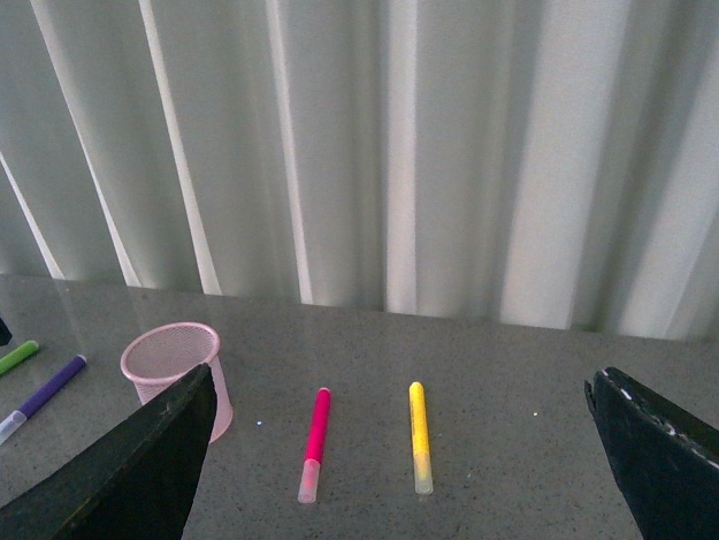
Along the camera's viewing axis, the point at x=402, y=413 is 0.494 m out.
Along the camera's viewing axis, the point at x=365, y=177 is 0.622 m out.
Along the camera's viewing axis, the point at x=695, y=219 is 0.518 m out.
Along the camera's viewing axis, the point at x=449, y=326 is 0.644 m out.
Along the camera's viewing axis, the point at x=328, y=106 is 0.558 m out.
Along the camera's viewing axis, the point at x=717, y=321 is 0.595 m out.
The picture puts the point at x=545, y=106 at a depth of 0.500 m.
